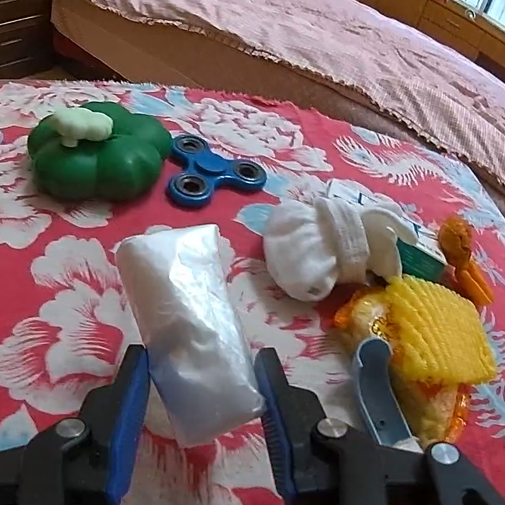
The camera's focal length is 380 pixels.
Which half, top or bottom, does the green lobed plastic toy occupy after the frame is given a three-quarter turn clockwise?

bottom

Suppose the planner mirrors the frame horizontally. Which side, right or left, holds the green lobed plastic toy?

right

